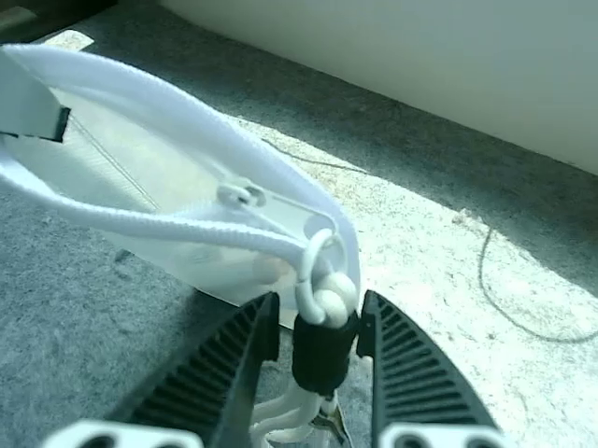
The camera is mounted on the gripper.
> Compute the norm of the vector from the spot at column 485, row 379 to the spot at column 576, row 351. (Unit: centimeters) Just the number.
6.9
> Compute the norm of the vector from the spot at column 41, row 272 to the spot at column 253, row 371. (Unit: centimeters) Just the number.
29.0
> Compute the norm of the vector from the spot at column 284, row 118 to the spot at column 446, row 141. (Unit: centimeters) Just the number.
16.9
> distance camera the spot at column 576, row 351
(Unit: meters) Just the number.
0.282
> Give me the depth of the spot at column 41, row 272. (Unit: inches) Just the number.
12.7
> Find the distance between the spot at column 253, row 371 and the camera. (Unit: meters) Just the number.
0.105
